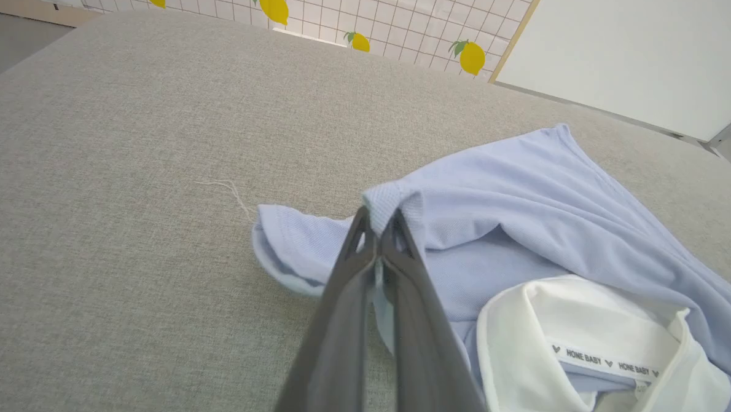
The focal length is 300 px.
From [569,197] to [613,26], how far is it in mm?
1080

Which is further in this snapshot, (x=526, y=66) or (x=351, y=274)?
(x=526, y=66)

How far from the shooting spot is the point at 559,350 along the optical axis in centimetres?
17.9

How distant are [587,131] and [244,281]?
462mm

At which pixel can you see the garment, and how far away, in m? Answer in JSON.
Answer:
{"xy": [467, 228], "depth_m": 0.217}

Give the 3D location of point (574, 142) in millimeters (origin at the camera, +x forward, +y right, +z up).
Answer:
(335, 239, 73)

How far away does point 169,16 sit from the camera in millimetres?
364

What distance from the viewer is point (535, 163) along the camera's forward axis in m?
0.294

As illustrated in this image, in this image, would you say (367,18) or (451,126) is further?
(367,18)

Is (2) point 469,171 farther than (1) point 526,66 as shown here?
No

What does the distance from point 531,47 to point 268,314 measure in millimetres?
1202

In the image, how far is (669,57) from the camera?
0.979 metres

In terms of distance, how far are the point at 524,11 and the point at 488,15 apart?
0.303ft

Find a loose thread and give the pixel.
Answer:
[234, 191]

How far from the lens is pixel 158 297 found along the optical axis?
0.170m

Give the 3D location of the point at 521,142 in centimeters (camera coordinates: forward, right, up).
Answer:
(31.6, 16.7, 6.9)

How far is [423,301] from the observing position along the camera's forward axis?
6.8 cm

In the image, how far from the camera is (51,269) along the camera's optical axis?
0.544 ft

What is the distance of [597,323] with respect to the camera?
188mm
